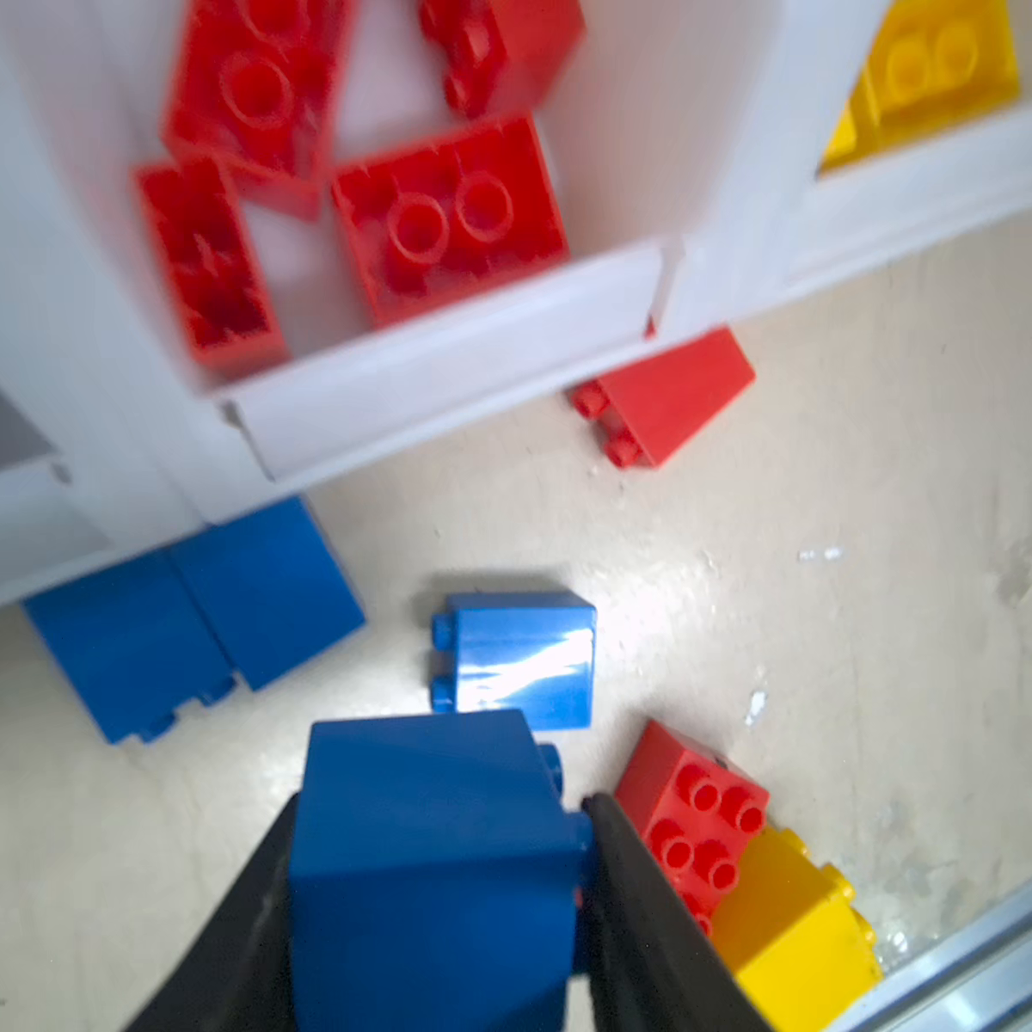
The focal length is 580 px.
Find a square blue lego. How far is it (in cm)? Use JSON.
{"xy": [438, 847], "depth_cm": 7.6}
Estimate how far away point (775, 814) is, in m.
0.19
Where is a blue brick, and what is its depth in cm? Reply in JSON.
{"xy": [122, 629], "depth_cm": 13.2}
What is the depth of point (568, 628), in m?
0.15
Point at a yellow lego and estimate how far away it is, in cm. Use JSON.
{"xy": [793, 940], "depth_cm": 15.2}
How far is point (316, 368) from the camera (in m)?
0.10
